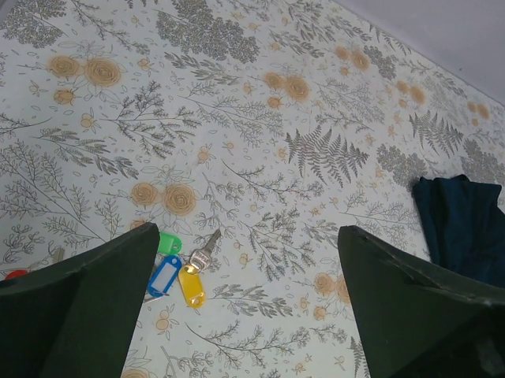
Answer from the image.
The spot occupied by the green-tagged key at x=170, y=244 is where the blue tag at x=163, y=277 needs to end up; what move in the camera's left/right, up/down and forward/back directions gets it there? Measure in centimeters. Right: 0.4 centimeters, up: 3.4 centimeters and forward: 1.3 centimeters
Is the curved yellow tag at x=190, y=281 thinner than 0.9 centimeters in width? (Y/N) N
